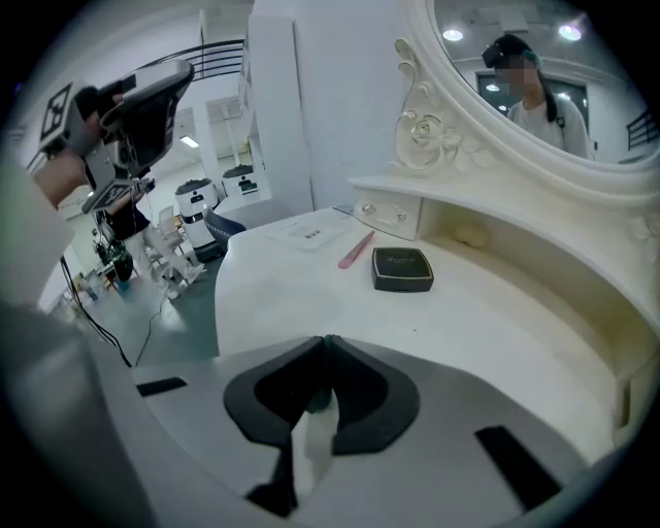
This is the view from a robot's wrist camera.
In this picture, how far from the camera is the small pale knob seen at 471,236? Roughly is fine. 21 cm
What's the camera's distance to point 370,227? Roughly is fine. 31 cm
How far does the camera sit from point 288,176? Roughly is fine. 81 cm
Tell me how far into the scene point 274,270 sits, measured from the camera. Roughly is fine. 22 cm
Could you check which is nearer to the camera, point 440,345 or the small shelf drawer seen at 388,215? Point 440,345
